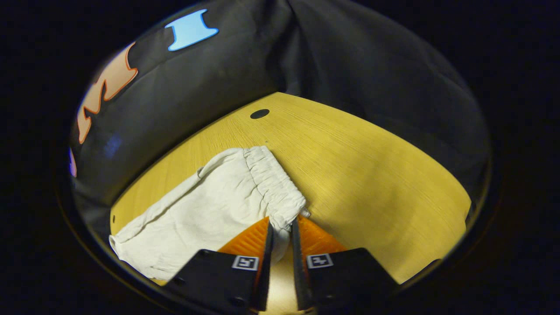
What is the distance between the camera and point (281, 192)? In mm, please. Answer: ~156 mm
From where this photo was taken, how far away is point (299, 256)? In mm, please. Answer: ~73 mm
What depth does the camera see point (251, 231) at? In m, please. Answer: ~0.109 m
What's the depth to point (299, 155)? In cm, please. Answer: ~22.5 cm
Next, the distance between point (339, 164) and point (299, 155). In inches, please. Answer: ~2.6 in
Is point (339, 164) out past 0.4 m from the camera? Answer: no
